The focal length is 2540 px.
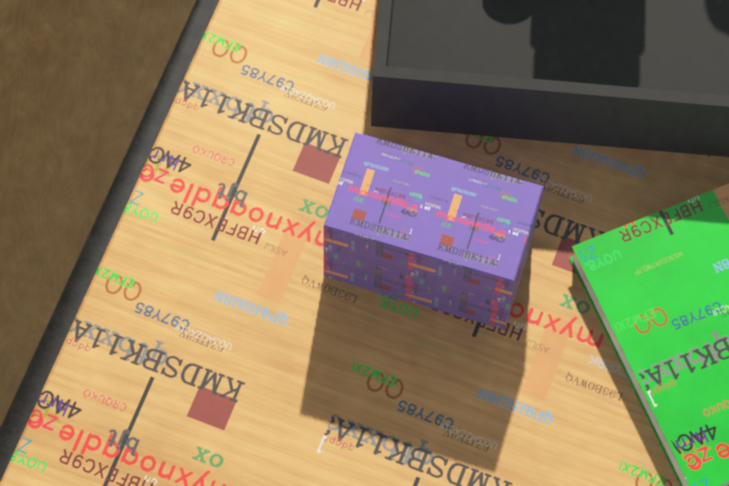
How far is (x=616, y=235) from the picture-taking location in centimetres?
154.5

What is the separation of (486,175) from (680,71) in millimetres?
186

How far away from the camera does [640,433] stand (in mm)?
1521

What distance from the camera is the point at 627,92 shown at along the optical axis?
1519 millimetres

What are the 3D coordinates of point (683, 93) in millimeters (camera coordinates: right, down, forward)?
(191, -89, 1519)

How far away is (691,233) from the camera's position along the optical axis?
5.071 feet

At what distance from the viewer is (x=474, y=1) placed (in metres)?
1.620

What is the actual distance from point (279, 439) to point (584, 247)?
21.8 centimetres

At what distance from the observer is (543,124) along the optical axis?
1.565 metres

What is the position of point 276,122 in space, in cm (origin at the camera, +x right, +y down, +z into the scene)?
(-5.5, -7.5, 159.1)

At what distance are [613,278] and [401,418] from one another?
0.506 ft

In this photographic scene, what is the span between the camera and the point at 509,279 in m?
1.464

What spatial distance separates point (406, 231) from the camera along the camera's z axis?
147.4 centimetres

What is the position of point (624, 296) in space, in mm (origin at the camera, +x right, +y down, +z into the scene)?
(157, 32, 1530)

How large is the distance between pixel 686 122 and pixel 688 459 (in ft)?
0.677

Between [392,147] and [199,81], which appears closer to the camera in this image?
[392,147]

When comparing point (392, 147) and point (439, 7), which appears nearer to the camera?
point (392, 147)

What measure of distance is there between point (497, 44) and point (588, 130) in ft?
0.289

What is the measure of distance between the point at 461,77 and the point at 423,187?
0.080 m

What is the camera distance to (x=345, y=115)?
159.3 cm
